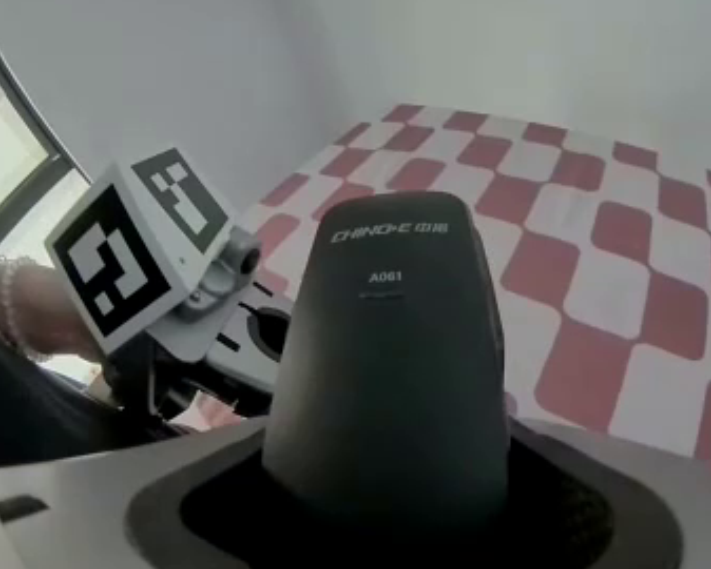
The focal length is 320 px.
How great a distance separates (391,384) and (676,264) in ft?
1.149

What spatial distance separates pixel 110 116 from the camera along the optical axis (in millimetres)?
924

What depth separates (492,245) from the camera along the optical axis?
31.9cm

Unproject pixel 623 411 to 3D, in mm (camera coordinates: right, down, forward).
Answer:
(201, 104, 188)

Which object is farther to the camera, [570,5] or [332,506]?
[570,5]

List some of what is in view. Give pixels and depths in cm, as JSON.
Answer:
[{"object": "telephone", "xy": [389, 319], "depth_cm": 8.3}]

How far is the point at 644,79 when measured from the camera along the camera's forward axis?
0.543 metres

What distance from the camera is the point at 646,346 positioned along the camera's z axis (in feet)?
0.671

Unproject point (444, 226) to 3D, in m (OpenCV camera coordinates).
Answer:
(0.028, -0.018, 0.098)

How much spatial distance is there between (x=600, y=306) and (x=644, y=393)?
3.38 inches

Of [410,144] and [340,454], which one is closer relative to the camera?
[340,454]

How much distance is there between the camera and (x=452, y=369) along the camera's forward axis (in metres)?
0.074

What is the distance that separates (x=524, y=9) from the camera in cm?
62.0

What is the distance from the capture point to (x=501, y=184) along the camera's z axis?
1.208 feet

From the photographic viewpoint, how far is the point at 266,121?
136.8cm

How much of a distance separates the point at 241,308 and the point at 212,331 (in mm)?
32

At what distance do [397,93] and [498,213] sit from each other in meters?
1.046

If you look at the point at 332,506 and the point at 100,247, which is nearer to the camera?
the point at 332,506
